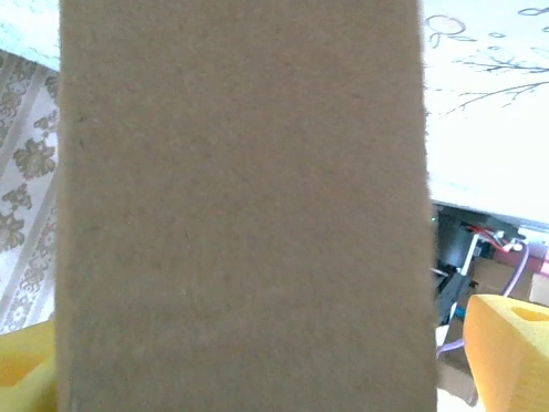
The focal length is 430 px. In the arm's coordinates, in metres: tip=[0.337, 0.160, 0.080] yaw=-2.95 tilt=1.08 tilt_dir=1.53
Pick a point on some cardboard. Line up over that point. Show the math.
Cardboard: pixel (246, 236)
Going straight down, the gripper lands at: (423, 11)
Error right in the picture ≈ -0.015 m
Error up in the picture ≈ 0.037 m (measured in the arm's xy plane; from this camera angle, the point appears below the landing spot)
Picture right, in the arm's axes = (cos(yaw), sin(yaw)) = (cos(-2.95), sin(-2.95)) = (-0.982, -0.190)
Picture up, in the arm's axes = (-sin(yaw), cos(yaw)) = (0.190, -0.982)
Move = error right × picture right + error up × picture up = -0.015 × (-0.982, -0.190) + 0.037 × (0.190, -0.982) = (0.022, -0.033) m
New position = tip + move = (0.337, 0.160) + (0.022, -0.033) = (0.359, 0.127) m
Length of the move = √(0.022² + (-0.033)²) = 0.040 m
Lined up to begin with (within 0.02 m)? 0.040 ≥ 0.02, so no
